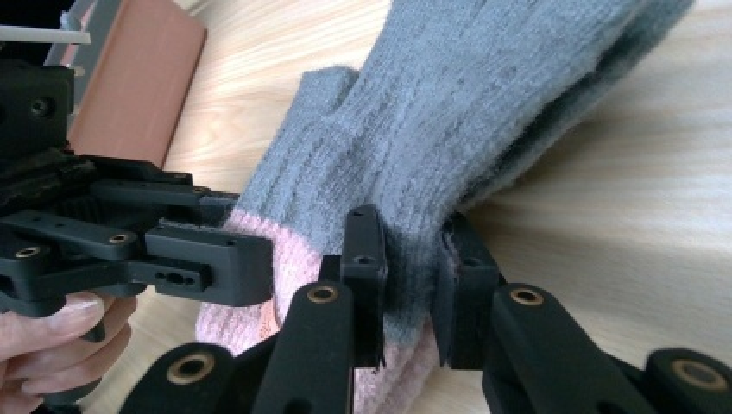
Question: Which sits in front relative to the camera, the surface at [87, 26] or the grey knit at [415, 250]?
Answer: The grey knit at [415, 250] is closer to the camera.

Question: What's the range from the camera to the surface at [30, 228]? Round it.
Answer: About 12 cm.

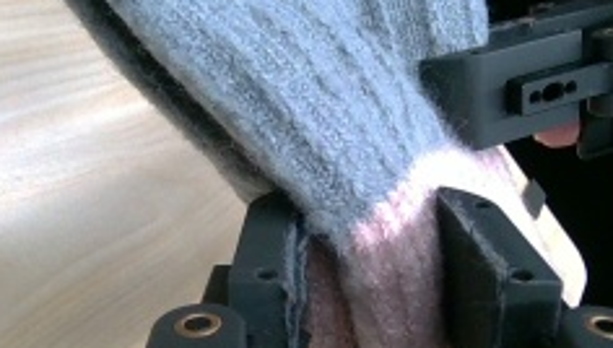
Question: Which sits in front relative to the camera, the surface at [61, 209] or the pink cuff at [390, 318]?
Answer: The pink cuff at [390, 318] is closer to the camera.

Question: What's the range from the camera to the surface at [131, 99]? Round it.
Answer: About 26 cm.

